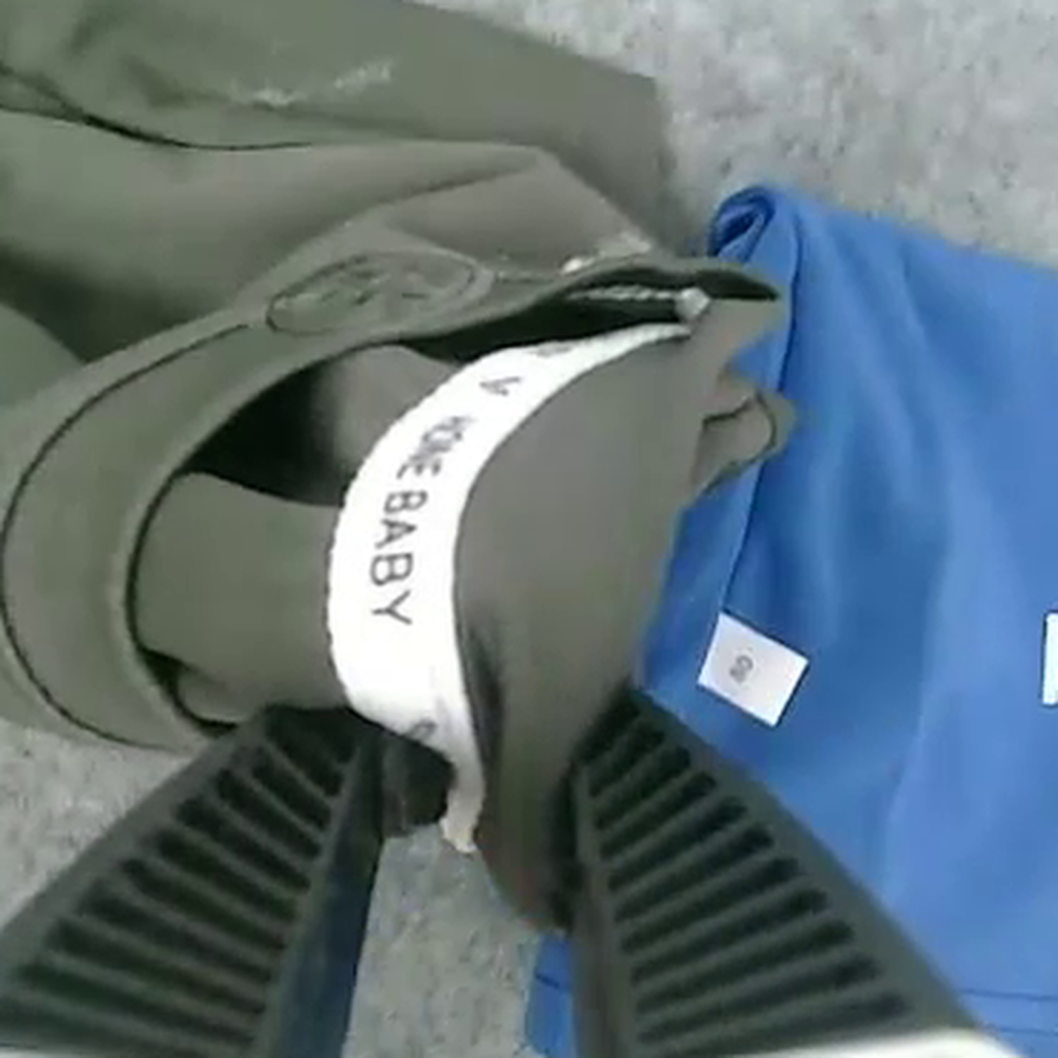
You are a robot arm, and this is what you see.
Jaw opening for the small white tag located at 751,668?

approx. 1.7 cm

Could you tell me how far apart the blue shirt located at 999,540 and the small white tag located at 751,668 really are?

approx. 5.9 cm

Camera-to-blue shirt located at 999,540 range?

approx. 25.0 cm

